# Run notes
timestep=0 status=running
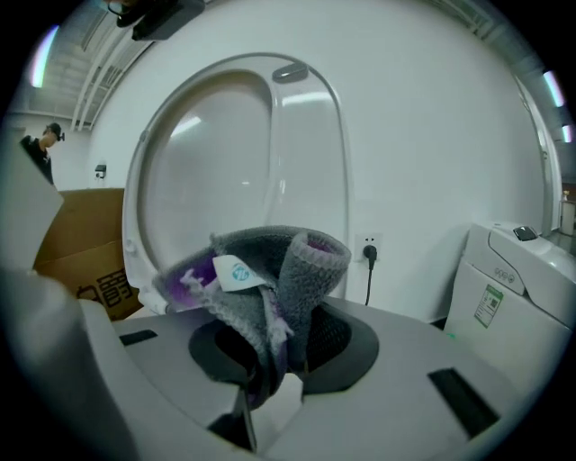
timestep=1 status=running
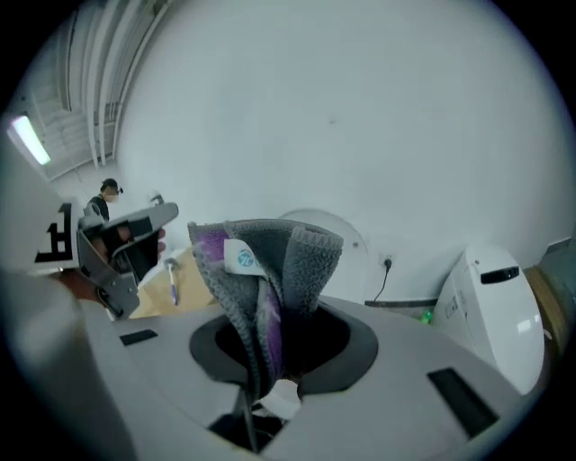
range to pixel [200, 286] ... 49.5 cm
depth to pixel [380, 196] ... 44.9 cm
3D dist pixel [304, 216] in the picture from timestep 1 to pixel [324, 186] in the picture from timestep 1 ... 21.6 cm
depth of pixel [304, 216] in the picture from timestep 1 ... 37.4 cm
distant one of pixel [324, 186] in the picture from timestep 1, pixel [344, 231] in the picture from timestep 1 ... Pixel [324, 186] in the picture from timestep 1
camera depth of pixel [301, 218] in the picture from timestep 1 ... 37.9 cm
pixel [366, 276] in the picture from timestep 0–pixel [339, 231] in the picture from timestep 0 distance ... 15.8 cm
